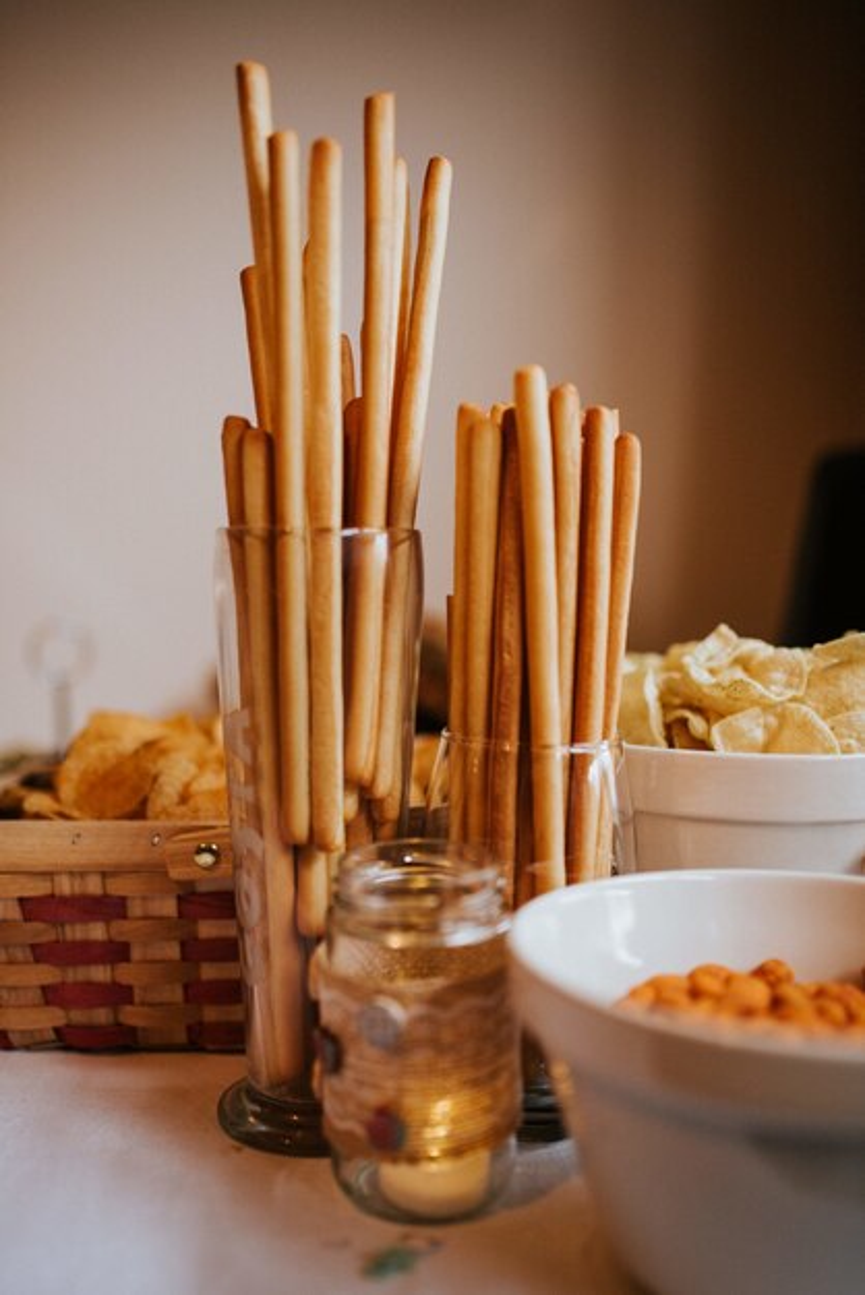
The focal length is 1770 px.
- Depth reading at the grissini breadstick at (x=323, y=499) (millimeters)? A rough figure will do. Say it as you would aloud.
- five hundred thirty-three millimetres
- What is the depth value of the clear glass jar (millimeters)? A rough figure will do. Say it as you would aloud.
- four hundred eighty-nine millimetres
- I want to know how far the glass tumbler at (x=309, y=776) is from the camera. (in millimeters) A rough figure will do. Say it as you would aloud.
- five hundred thirty-seven millimetres
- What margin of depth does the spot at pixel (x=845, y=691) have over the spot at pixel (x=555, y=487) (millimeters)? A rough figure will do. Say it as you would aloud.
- ninety-four millimetres
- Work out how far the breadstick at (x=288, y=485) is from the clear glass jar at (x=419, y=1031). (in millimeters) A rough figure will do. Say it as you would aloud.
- one hundred sixty-five millimetres
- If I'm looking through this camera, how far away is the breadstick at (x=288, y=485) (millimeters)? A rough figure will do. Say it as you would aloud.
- five hundred thirty millimetres
